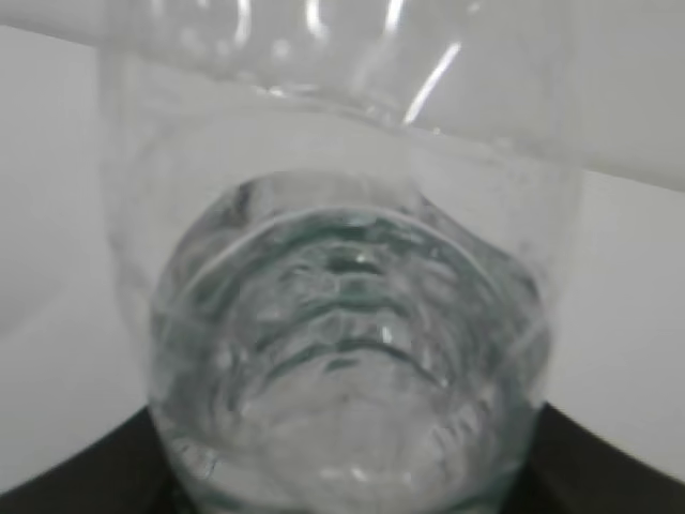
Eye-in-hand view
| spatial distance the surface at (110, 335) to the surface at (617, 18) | 35.8cm |
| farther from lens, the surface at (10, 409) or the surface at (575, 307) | The surface at (575, 307) |
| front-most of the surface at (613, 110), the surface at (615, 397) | The surface at (615, 397) |
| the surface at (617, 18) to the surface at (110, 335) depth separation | 11.8cm |
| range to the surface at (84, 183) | 32.4cm |
